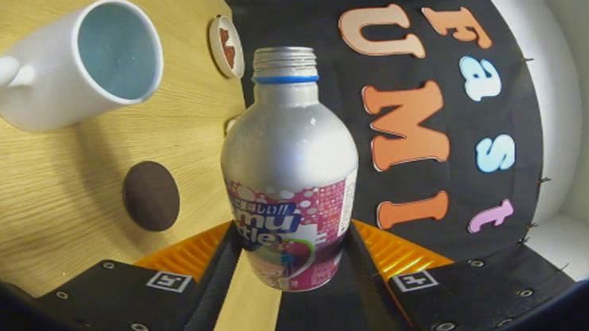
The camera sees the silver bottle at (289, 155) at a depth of 0.10 metres.
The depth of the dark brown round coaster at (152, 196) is 0.29 metres.
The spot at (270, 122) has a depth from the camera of 0.11 metres.
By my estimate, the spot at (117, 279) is 0.07 metres from the camera.
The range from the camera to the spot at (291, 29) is 0.70 metres.
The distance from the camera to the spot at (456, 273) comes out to 0.08 metres.
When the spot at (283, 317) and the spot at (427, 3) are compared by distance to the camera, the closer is the spot at (427, 3).
